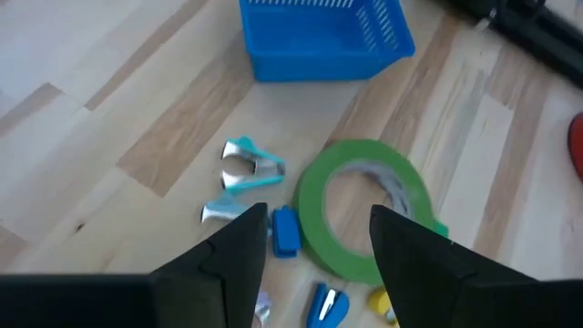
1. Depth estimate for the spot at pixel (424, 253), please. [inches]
About 2.8 inches
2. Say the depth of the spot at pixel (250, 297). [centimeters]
About 8.3 centimeters
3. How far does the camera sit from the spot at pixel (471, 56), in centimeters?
About 36.5 centimeters
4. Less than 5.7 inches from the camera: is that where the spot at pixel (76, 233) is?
No
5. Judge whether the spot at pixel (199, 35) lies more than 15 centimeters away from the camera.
Yes
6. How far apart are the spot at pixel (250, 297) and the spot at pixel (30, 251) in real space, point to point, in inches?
About 8.2 inches
